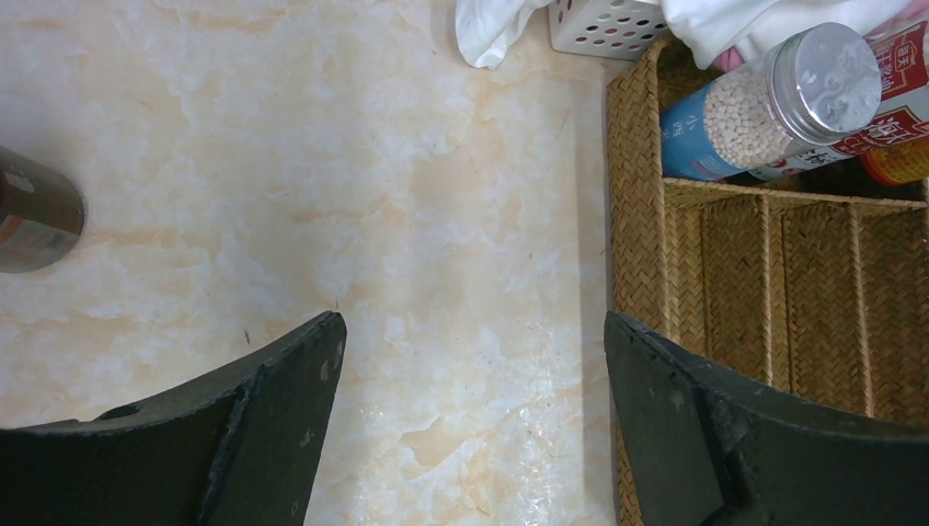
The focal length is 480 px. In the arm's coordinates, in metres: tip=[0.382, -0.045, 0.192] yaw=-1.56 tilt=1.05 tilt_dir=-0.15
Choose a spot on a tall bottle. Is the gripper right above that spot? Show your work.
Tall bottle: at (43, 216)
Where the gripper would land: (403, 331)
Gap right in the picture ~ -0.184 m
Gap up in the picture ~ 0.054 m
Picture right, in the arm's axes = (cos(yaw), sin(yaw)) = (cos(-1.56), sin(-1.56)) = (0.011, -1.000)
Picture up, in the arm's axes = (-sin(yaw), cos(yaw)) = (1.000, 0.011)
Move = gap right * picture right + gap up * picture up = -0.184 * (0.011, -1.000) + 0.054 * (1.000, 0.011) = (0.052, 0.185) m
New position = tip + move = (0.382, -0.045) + (0.052, 0.185) = (0.434, 0.140) m
Distance to move = sqrt(0.052**2 + 0.185**2) = 0.192 m
Lined up (within 0.02 m)? 0.192 >= 0.02, so no
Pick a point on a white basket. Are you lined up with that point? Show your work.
White basket: at (601, 27)
Where the gripper would land: (403, 331)
Gap right in the picture ~ 0.126 m
Gap up in the picture ~ 0.210 m
Picture right, in the arm's axes = (cos(yaw), sin(yaw)) = (cos(-1.56), sin(-1.56)) = (0.011, -1.000)
Picture up, in the arm's axes = (-sin(yaw), cos(yaw)) = (1.000, 0.011)
Move = gap right * picture right + gap up * picture up = 0.126 * (0.011, -1.000) + 0.210 * (1.000, 0.011) = (0.211, -0.124) m
New position = tip + move = (0.382, -0.045) + (0.211, -0.124) = (0.593, -0.169) m
Distance to move = sqrt(0.211**2 + (-0.124)**2) = 0.245 m
Lined up (within 0.02 m)? 0.245 >= 0.02, so no
